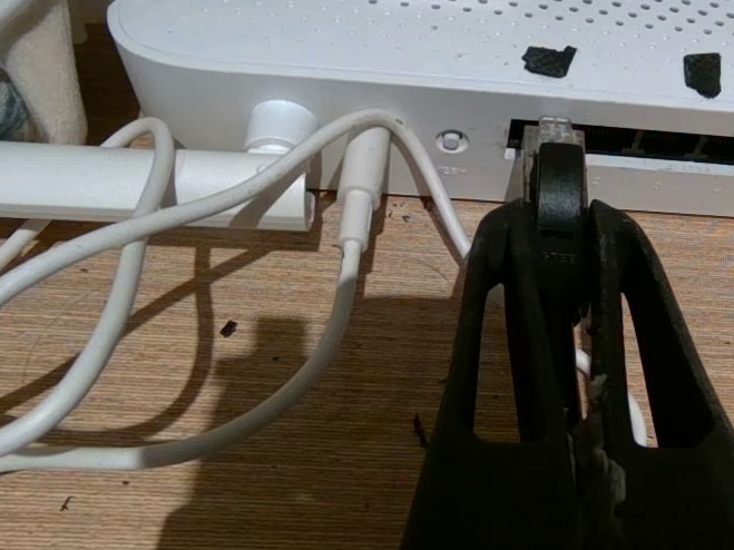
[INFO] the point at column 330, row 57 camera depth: 0.140 metres.
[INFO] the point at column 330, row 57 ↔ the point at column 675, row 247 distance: 0.084 metres.
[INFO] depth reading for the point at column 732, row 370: 0.138 metres.
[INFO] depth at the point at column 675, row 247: 0.154 metres.
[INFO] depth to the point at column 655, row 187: 0.151 metres.
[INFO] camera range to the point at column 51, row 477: 0.137 metres.
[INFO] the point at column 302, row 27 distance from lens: 0.144 metres.
